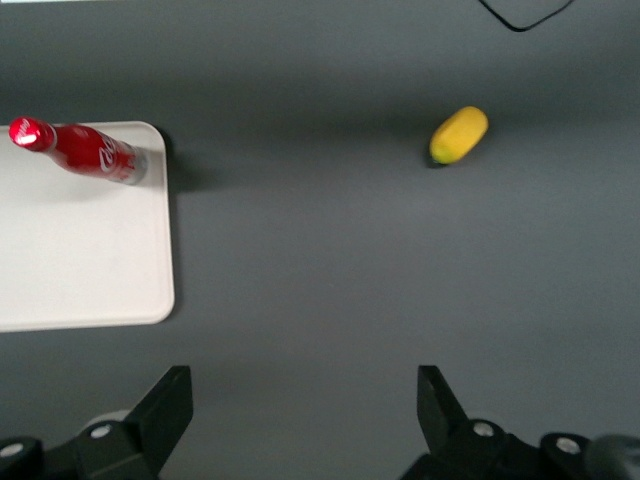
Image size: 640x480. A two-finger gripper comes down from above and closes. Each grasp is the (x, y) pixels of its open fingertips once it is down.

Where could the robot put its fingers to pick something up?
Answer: [[51, 169], [68, 117]]

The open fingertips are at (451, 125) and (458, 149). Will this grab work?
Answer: No

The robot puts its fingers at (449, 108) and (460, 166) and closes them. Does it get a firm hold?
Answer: Yes

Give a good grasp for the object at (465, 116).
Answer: [[436, 120], [471, 154]]

